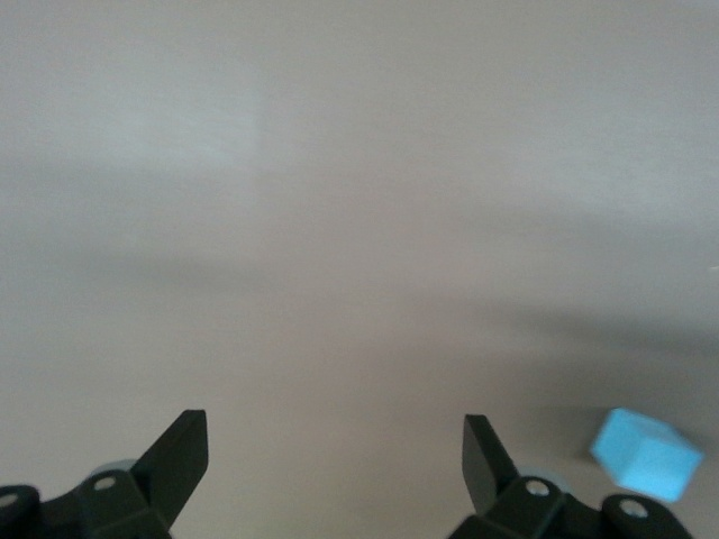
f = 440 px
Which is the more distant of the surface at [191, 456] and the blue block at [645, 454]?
the blue block at [645, 454]
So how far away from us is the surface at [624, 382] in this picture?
around 48.2 centimetres
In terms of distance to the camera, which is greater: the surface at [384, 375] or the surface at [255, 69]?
the surface at [384, 375]
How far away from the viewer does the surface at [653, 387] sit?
around 48.1 centimetres
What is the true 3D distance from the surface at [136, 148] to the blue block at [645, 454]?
around 61.4 centimetres
